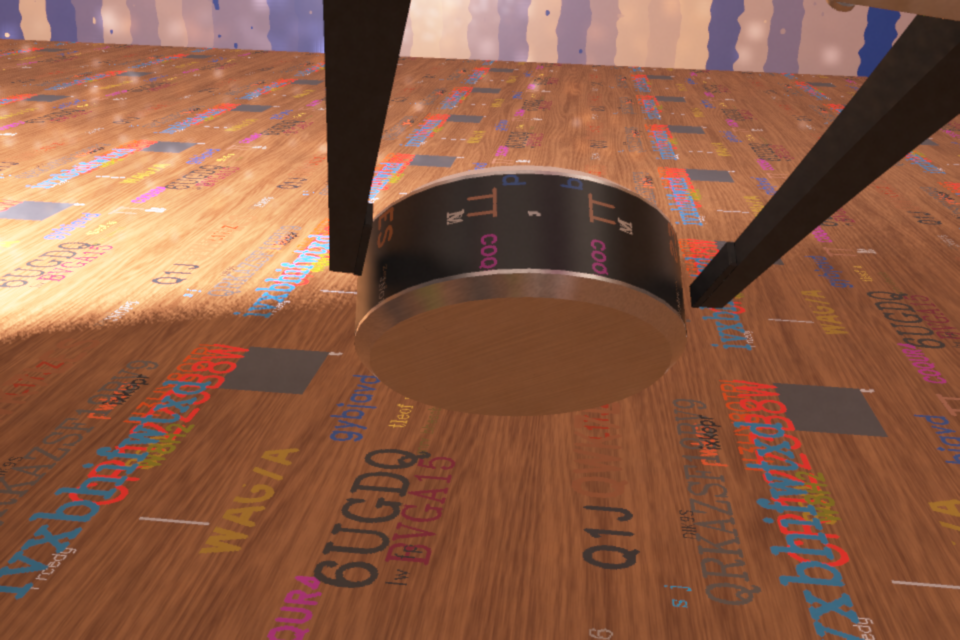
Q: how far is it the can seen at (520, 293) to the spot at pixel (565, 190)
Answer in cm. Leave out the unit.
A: 2.8
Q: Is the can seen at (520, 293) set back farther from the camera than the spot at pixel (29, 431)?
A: nope
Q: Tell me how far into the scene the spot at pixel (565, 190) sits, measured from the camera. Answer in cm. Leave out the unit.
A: 23.8
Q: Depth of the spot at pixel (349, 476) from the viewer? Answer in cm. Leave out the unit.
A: 49.6
